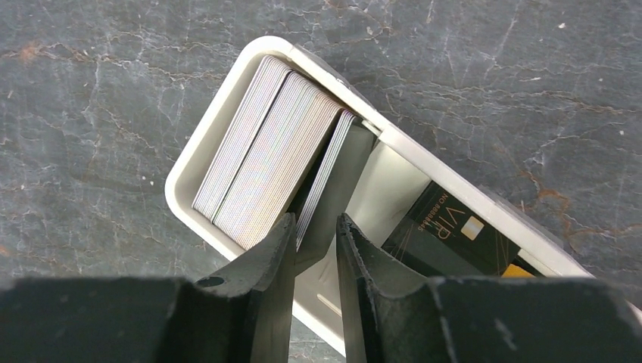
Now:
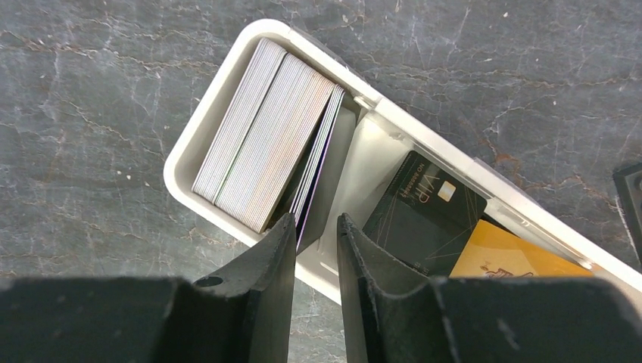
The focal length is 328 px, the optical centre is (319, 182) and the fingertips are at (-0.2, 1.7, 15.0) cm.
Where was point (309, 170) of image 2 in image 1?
[313, 193]
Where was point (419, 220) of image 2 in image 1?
[439, 256]
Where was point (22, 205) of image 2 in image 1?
[64, 201]
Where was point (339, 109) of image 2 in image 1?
[348, 131]
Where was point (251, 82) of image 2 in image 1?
[254, 100]
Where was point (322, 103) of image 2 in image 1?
[324, 127]
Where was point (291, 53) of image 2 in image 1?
[295, 71]
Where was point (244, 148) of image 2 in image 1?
[243, 168]
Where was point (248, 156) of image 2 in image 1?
[247, 176]
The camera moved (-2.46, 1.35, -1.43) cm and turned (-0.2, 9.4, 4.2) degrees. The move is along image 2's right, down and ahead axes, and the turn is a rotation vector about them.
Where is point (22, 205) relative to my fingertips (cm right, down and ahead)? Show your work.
In image 1: (64, 201)
Lens distortion: small
Corrected for the turn = (64, 201) rotated by (0.2, -9.4, -4.2) degrees = (-33, 227)
Shift in x = -33 - 22 = -55 px
Pixels from centre = -33 - 319 = -352 px
Depth = (focal length * move right - pixels from centre * move ahead) / shift = (328 * (-2.46) - (-352) * (-1.43)) / (-55) = (-806.88 - 503.36) / (-55) = -1310.24 / (-55) = 23.8 cm
Right of the camera ≈ -21.8 cm
Down from the camera ≈ 1.7 cm
From the fingertips = (right, down, depth) - fingertips = (-21.8, 1.7, 23.8) - (-0.2, 1.7, 15.0) = (-21.6, 0.0, 8.8) cm
Between the fingers? no
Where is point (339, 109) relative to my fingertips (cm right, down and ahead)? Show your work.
In image 1: (348, 131)
Lens distortion: small
Corrected for the turn = (348, 131) rotated by (0.2, -9.4, -4.2) degrees = (290, 130)
Shift in x = 290 - 339 = -49 px
Pixels from centre = 290 - 319 = -29 px
Depth = (focal length * move right - pixels from centre * move ahead) / shift = (328 * (-2.46) - (-29) * (-1.43)) / (-49) = (-806.88 - 41.47) / (-49) = -848.35 / (-49) = 17.3 cm
Right of the camera = (x - centre x) * depth / focal length = (339 - 319) * 17.3 / 328 = 1.1 cm
Down from the camera = (y - centre y) * depth / focal length = (109 - 182) * 17.3 / 328 = -3.9 cm
From the fingertips = (right, down, depth) - fingertips = (1.1, -3.9, 17.3) - (-0.2, 1.7, 15.0) = (1.3, -5.6, 2.3) cm
Between the fingers? no
